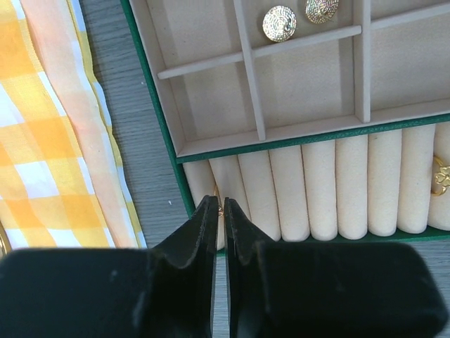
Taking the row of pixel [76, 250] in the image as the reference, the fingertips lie above it.
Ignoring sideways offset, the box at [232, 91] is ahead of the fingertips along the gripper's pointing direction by 4.8 cm.
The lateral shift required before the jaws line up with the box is 0.7 cm right.
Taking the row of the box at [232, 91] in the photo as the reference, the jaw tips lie below it.
